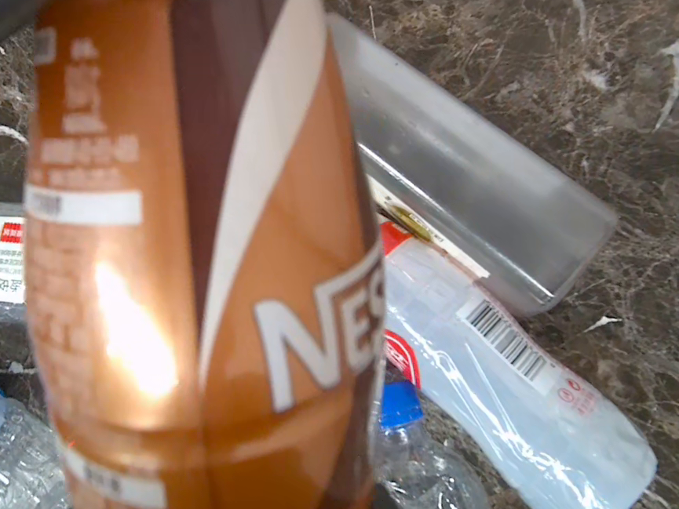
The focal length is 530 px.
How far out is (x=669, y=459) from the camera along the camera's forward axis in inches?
11.74

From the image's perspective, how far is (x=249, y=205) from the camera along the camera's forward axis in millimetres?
56

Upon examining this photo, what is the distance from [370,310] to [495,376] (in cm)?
19.6

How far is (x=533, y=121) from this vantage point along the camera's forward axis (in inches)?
12.77

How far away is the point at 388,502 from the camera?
0.293 feet

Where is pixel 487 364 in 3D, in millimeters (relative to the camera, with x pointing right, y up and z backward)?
(60, -44, -251)

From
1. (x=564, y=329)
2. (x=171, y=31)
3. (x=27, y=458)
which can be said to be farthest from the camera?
(x=564, y=329)

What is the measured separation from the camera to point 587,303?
309 millimetres

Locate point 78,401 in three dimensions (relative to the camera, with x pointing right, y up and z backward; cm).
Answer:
(-3.0, -1.6, -5.7)

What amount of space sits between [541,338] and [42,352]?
284 mm

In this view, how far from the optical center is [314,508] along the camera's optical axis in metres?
0.067

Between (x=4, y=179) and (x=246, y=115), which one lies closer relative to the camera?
(x=246, y=115)

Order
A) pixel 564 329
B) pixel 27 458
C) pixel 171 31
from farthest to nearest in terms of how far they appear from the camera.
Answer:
pixel 564 329
pixel 27 458
pixel 171 31

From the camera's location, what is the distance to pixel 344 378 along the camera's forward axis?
0.215 ft

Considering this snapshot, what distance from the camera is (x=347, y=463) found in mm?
70

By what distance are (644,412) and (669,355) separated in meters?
0.030

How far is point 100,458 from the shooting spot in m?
0.058

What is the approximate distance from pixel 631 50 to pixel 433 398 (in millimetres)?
220

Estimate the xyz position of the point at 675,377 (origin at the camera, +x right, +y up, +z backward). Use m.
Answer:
(0.160, -0.055, -0.304)

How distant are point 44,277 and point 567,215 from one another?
0.801 ft

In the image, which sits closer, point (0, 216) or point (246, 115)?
point (246, 115)

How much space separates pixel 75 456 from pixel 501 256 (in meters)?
0.224

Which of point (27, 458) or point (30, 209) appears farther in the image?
point (27, 458)
